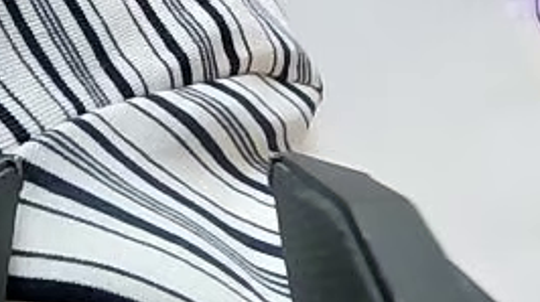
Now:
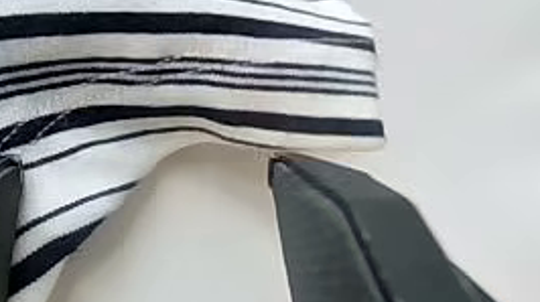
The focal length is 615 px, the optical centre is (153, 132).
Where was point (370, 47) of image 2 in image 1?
out of view
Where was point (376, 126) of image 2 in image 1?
out of view
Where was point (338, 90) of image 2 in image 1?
out of view
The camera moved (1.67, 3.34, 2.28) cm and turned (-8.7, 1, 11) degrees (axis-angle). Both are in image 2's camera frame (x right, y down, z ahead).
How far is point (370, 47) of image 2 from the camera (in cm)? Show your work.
Same point in image 1: out of view, so can't triangulate
Depth: about 16.1 cm
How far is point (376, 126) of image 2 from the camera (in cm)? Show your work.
Same point in image 1: out of view, so can't triangulate
Depth: about 15.8 cm
